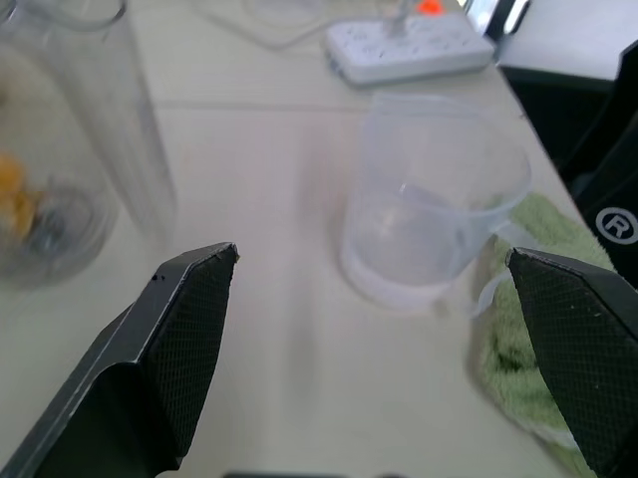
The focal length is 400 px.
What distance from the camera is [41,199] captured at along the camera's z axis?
0.275 meters

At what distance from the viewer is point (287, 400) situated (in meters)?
0.216

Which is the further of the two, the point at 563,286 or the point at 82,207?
the point at 82,207

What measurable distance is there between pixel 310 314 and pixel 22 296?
0.176 metres

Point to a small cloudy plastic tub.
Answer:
(431,204)

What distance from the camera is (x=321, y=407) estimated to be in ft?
0.710

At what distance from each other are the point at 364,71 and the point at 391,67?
0.104 ft

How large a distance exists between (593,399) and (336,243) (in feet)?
0.726

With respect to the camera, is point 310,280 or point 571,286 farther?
point 310,280

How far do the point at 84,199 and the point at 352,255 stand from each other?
196 mm

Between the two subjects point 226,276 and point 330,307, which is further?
point 330,307

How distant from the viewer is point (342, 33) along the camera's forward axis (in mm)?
410

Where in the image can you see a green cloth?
[509, 334]

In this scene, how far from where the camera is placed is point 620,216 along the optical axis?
1.501 feet

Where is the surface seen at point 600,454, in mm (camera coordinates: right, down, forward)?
(49, 37, 66)

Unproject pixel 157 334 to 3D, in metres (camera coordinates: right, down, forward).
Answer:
(-0.024, 0.015, 0.061)

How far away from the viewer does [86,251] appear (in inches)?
10.17

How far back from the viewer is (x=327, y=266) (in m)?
0.272

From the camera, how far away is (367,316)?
0.831ft
